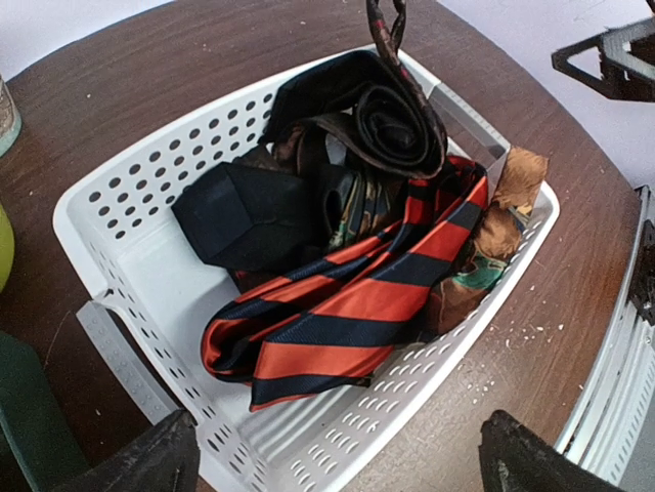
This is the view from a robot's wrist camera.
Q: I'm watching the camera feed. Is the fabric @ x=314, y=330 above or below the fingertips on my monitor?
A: above
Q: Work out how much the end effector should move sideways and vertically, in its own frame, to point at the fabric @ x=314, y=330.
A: left 13 millimetres, down 20 millimetres
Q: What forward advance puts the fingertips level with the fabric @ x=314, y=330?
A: 81 millimetres
